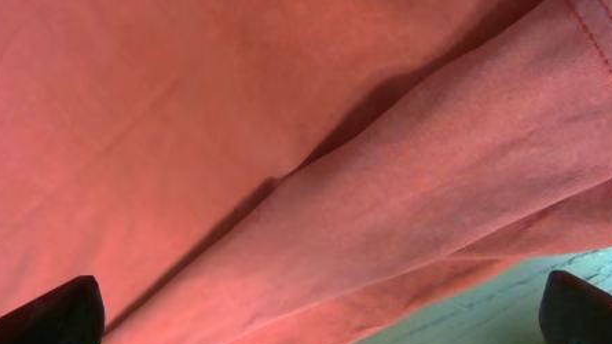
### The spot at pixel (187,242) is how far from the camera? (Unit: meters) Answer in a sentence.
The depth of the spot at pixel (187,242) is 0.237 meters.

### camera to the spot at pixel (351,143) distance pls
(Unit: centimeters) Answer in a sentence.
The distance from the camera to the spot at pixel (351,143) is 16.8 centimeters.

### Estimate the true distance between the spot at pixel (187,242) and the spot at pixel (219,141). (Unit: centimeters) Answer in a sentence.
From the spot at pixel (187,242) to the spot at pixel (219,141) it is 6.7 centimeters.

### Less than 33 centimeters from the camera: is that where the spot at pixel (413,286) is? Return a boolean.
true

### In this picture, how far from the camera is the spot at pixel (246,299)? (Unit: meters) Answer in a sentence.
The spot at pixel (246,299) lies at roughly 0.237 meters from the camera.

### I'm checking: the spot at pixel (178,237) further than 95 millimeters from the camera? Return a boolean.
true

